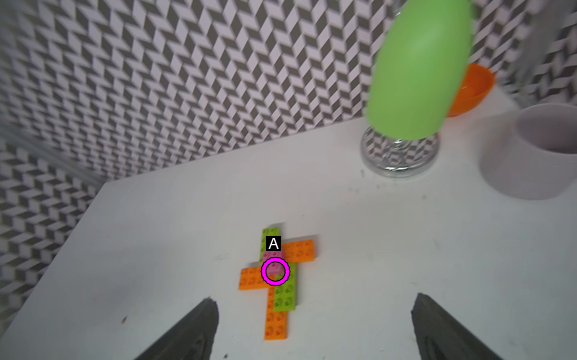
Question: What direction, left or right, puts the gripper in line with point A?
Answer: Left

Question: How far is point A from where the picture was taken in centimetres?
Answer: 29.3 cm

